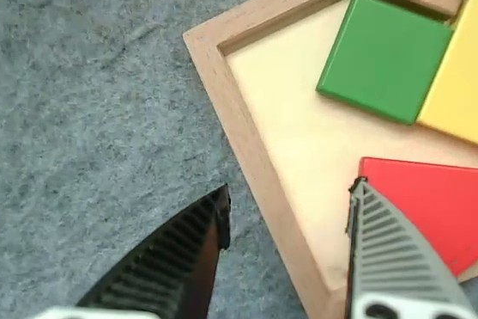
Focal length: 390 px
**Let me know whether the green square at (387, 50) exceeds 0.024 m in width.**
Yes

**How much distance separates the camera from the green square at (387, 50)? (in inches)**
Around 5.2 in

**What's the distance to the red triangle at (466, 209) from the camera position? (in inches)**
Around 5.3 in

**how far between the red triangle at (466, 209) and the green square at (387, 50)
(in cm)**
Around 6.1 cm

